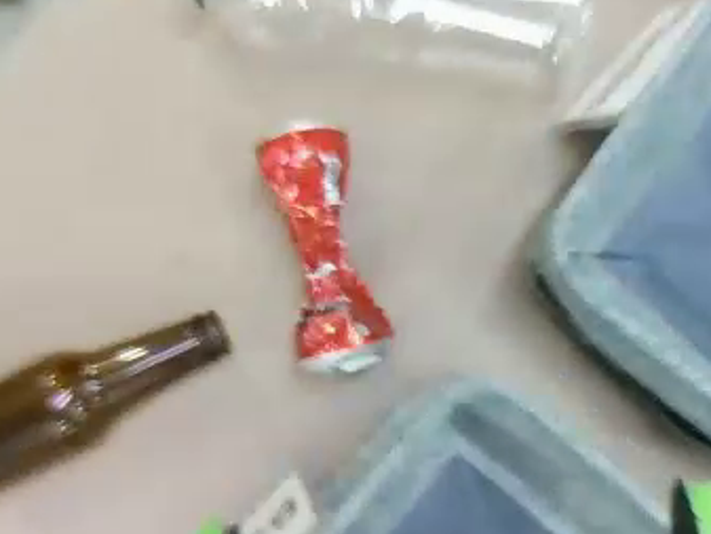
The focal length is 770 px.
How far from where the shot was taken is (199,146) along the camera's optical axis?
0.438 metres

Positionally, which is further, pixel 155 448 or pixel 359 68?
pixel 359 68

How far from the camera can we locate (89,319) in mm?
418

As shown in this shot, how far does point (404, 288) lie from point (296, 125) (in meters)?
0.114

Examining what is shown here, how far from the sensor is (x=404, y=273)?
1.389 feet

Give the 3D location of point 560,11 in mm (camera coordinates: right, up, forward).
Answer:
(127, 164, 458)

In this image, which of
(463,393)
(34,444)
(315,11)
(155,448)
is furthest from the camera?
(315,11)

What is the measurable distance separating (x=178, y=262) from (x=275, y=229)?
0.190 feet

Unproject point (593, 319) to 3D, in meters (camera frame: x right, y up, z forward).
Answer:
(0.113, -0.024, 0.350)

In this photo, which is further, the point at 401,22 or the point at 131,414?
the point at 401,22

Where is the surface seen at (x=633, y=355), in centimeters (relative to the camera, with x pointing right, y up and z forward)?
(13.1, -4.1, 34.3)

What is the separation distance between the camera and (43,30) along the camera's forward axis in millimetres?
455

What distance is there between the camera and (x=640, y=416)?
1.337 ft

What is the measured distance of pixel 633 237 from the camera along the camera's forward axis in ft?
1.387

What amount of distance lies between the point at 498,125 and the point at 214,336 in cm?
20.4

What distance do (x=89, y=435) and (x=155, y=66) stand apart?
22.1 centimetres

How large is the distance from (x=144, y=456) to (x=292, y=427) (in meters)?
0.085

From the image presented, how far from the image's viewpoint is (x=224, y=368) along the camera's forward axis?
0.413m

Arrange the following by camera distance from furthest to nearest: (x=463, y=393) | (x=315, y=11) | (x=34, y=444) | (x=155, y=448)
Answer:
(x=315, y=11) → (x=155, y=448) → (x=34, y=444) → (x=463, y=393)

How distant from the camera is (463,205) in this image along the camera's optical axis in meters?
0.432

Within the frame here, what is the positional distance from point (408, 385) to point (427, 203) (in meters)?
0.103

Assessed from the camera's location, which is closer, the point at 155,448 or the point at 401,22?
the point at 155,448

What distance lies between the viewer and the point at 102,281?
16.63 inches
